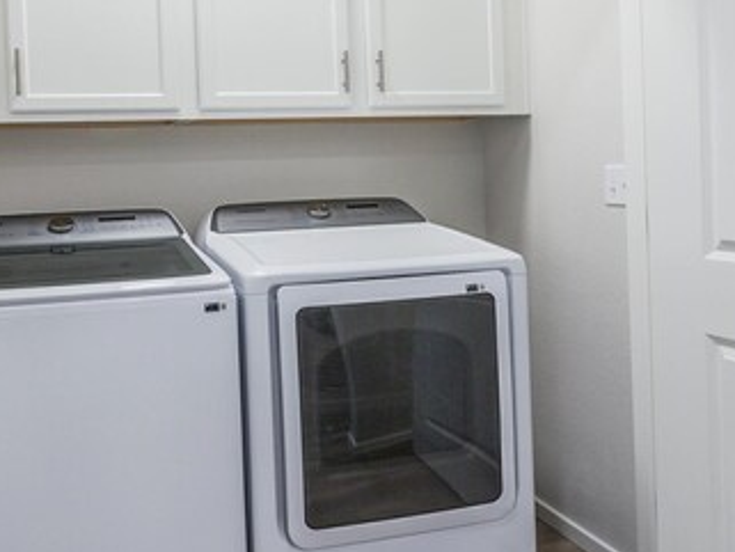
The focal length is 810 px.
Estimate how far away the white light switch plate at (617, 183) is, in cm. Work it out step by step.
Edges: (615, 163), (616, 207)
Real span: about 12.1 cm
Span in the image = sqrt((616 - 615)^2 + (207 - 163)^2) = 44 px
Depth = focal length * real span / span in the image = 810 * 12.1 / 44 = 222.8 cm
